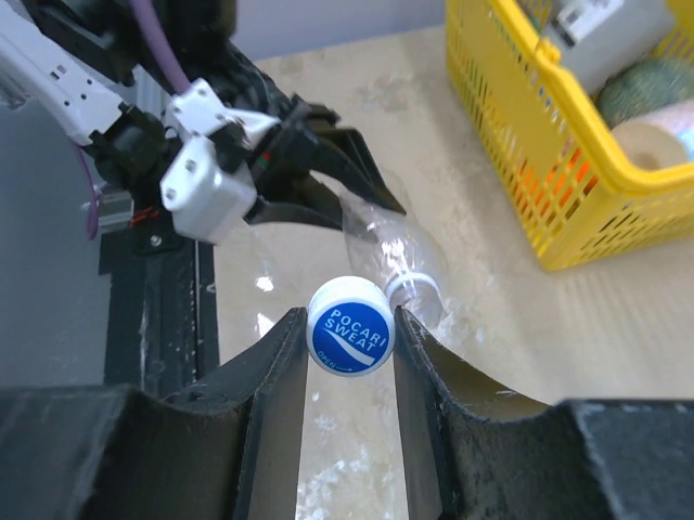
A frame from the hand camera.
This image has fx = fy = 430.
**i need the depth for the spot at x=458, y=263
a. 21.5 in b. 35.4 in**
a.

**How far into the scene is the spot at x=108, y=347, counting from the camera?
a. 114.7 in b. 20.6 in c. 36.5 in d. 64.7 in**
b.

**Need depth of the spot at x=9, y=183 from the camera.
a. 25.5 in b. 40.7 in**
a.

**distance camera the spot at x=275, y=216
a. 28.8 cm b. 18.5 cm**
a.

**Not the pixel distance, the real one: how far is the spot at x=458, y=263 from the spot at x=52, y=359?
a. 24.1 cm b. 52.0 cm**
b.

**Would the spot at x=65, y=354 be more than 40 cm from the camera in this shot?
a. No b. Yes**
b.

